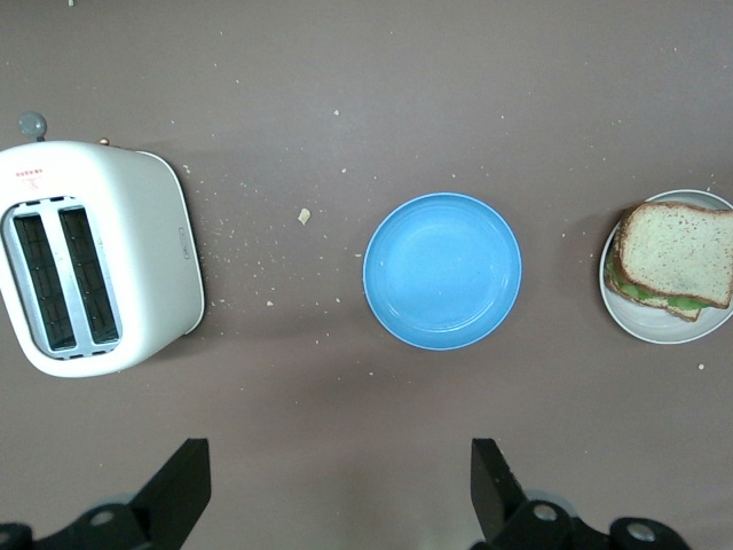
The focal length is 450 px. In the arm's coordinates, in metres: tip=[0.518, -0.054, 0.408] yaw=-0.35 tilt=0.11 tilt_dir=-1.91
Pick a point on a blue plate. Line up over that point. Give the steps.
Blue plate: pixel (441, 258)
Spot straight below the gripper: (361, 264)
Offset right in the picture ≈ 0.103 m
Offset up in the picture ≈ 0.008 m
Picture right, in the arm's axes = (cos(yaw), sin(yaw)) = (cos(-0.35), sin(-0.35)) = (0.939, -0.343)
Picture up, in the arm's axes = (-sin(yaw), cos(yaw)) = (0.343, 0.939)
Move = offset right × picture right + offset up × picture up = 0.103 × (0.939, -0.343) + 0.008 × (0.343, 0.939) = (0.099, -0.028) m
New position = tip + move = (0.518, -0.054) + (0.099, -0.028) = (0.617, -0.082) m
Length of the move = √(0.099² + (-0.028)²) = 0.103 m
Lined up to begin with (within 0.02 m)? 0.103 ≥ 0.02, so no
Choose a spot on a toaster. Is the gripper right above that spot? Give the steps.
Toaster: pixel (103, 287)
Spot straight below the gripper: (361, 264)
Offset right in the picture ≈ -0.244 m
Offset up in the picture ≈ 0.009 m (measured in the arm's xy plane; from this camera angle, the point appears below the landing spot)
Picture right, in the arm's axes = (cos(yaw), sin(yaw)) = (cos(-0.35), sin(-0.35)) = (0.939, -0.343)
Picture up, in the arm's axes = (-sin(yaw), cos(yaw)) = (0.343, 0.939)
Move = offset right × picture right + offset up × picture up = -0.244 × (0.939, -0.343) + 0.009 × (0.343, 0.939) = (-0.226, 0.092) m
New position = tip + move = (0.518, -0.054) + (-0.226, 0.092) = (0.292, 0.038) m
Length of the move = √((-0.226)² + 0.092²) = 0.244 m
Lined up (within 0.02 m)? 0.244 ≥ 0.02, so no
